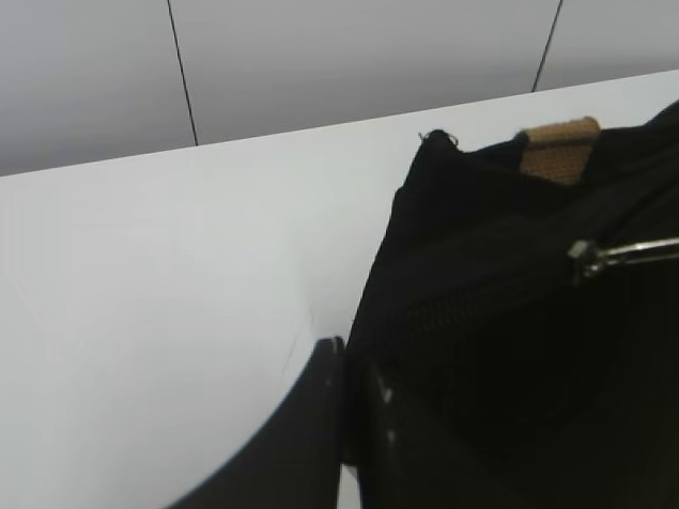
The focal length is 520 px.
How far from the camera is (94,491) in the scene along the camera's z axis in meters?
0.281

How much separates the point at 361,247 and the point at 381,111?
27.3 centimetres

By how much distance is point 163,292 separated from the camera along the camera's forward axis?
1.226ft

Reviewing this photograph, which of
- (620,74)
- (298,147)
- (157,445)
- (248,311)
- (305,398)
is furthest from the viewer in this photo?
(620,74)

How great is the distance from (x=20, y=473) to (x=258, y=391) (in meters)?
0.130

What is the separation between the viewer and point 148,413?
31.1cm

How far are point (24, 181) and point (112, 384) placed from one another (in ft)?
0.795

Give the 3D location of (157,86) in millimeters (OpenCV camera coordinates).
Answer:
(-184, -171, 531)

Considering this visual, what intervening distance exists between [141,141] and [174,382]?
337 millimetres

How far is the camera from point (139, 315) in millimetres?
360

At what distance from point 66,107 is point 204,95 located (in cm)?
13.3

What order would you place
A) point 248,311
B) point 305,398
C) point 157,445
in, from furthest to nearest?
1. point 248,311
2. point 157,445
3. point 305,398

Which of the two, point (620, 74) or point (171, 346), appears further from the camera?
point (620, 74)

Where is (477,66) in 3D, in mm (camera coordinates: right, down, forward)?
(161, -219, 608)

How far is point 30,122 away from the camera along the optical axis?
52.5 cm

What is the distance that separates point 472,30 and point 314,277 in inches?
14.30

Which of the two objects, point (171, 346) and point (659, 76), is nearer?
point (171, 346)

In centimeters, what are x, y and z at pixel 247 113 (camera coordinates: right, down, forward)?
(-10.2, -15.6, 57.8)

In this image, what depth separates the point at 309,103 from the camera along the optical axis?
588 mm

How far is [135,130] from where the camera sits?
560 millimetres

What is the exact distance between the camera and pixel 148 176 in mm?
467

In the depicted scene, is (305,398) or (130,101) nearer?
(305,398)

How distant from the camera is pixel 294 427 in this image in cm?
8.2
